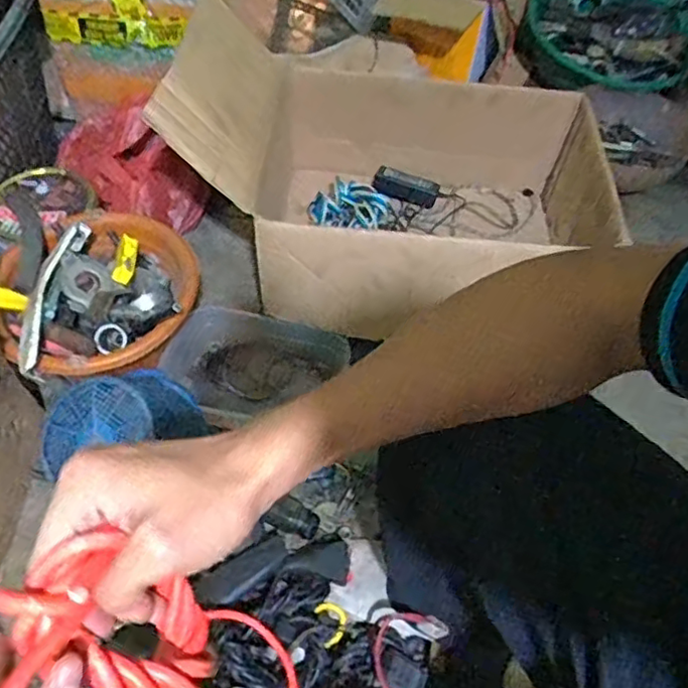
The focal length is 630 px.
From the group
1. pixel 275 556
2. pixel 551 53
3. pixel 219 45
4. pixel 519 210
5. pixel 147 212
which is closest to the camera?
pixel 275 556

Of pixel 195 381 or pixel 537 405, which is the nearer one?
pixel 537 405

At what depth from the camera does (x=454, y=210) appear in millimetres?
1091

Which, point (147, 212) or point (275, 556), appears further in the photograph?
point (147, 212)

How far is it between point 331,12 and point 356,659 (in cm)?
138.7

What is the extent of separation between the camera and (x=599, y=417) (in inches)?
17.65

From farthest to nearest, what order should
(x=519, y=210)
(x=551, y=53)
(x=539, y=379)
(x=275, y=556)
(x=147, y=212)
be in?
(x=551, y=53)
(x=519, y=210)
(x=147, y=212)
(x=275, y=556)
(x=539, y=379)

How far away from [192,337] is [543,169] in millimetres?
663

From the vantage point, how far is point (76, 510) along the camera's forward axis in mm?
270

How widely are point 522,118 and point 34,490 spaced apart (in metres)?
0.889

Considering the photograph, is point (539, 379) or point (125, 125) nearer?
point (539, 379)

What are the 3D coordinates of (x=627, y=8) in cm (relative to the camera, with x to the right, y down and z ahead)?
(56.7, -67.2, 125.0)

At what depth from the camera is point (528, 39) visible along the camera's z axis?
1269 mm

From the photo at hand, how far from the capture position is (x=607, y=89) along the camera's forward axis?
121.3 cm

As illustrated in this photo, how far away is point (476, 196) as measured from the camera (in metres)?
1.113

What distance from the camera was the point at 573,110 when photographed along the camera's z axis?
39.01 inches

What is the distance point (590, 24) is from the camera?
1253mm

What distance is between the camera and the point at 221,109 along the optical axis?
807 mm

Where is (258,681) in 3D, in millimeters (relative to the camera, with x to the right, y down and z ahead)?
(-87, 341, 647)

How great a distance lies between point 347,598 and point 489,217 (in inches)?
26.58

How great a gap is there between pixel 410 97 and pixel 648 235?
1.664 feet

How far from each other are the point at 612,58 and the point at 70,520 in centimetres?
130.8

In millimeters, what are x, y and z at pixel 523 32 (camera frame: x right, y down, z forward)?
(358, -622, 1246)
